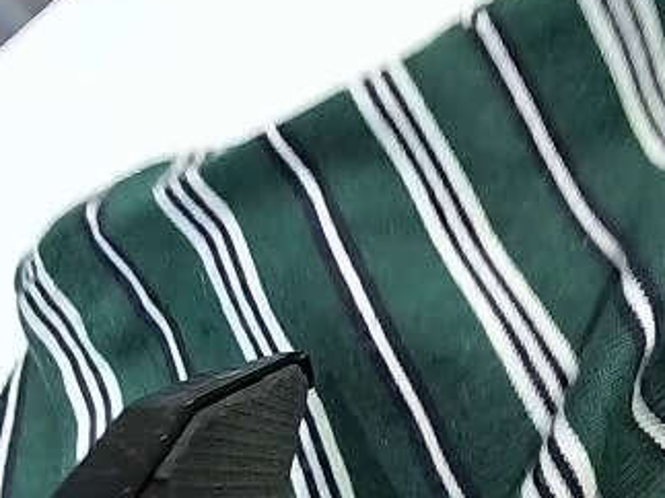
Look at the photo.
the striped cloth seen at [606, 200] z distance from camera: 10.8cm
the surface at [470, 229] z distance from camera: 11.5cm
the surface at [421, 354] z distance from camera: 10.7cm
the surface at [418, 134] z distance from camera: 13.2cm
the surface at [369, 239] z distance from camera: 12.3cm
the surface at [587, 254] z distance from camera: 10.4cm
